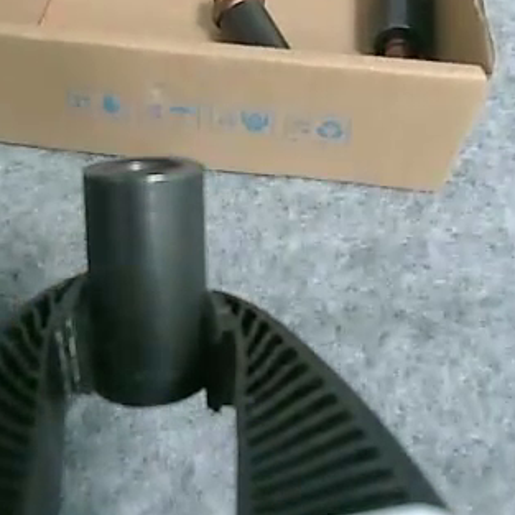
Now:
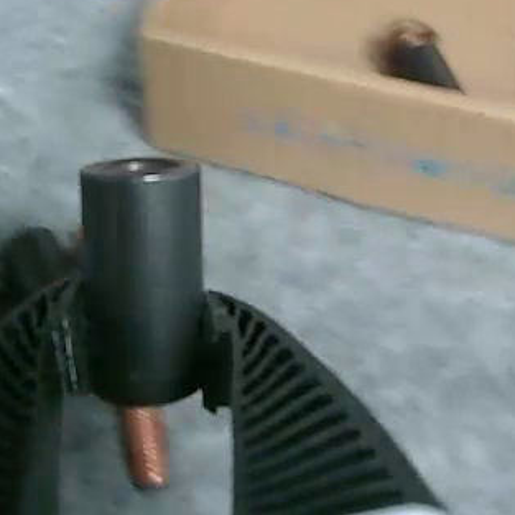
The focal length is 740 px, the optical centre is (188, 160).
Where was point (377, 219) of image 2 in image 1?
[217, 181]
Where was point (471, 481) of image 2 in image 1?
hidden
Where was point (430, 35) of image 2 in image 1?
out of view
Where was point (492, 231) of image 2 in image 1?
[325, 176]
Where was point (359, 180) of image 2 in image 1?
[193, 145]
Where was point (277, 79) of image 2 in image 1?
[90, 55]
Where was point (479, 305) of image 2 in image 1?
[317, 248]
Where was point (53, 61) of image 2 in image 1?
out of view
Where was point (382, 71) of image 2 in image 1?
[215, 36]
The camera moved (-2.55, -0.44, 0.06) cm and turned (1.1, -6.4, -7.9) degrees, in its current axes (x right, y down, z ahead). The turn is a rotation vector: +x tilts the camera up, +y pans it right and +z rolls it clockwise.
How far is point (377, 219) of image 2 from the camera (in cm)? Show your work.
Same point in image 1: (217, 181)
Lens distortion: small
With the camera's turn undone = (217, 181) rotated by (-1.1, 6.4, 7.9) degrees = (296, 205)
Disparity in x = 296 - 377 = -81 px
Pixels from centre = 296 - 188 = 108 px
Depth = (focal length * move right - pixels from centre * move ahead) / disparity = (740 * (-2.55) - 108 * 0.06) / (-81) = (-1887 - 6.48) / (-81) = -1893.48 / (-81) = 23.4 cm
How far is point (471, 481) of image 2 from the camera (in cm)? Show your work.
Same point in image 1: hidden, so can't triangulate
Depth by eye ~ 18.2 cm
